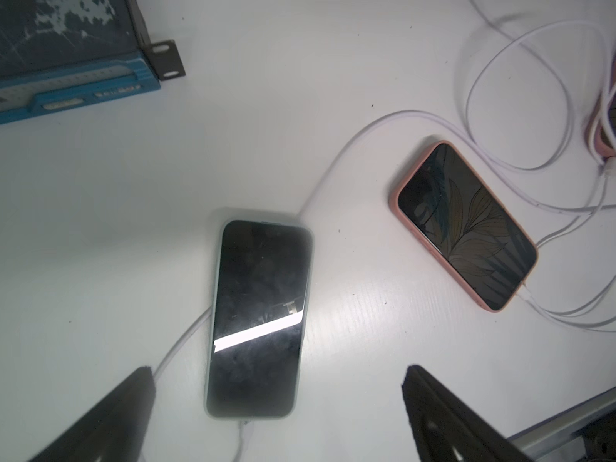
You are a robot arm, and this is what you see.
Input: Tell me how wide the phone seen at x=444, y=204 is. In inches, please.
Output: 3.0 in
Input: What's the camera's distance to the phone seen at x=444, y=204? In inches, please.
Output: 8.8 in
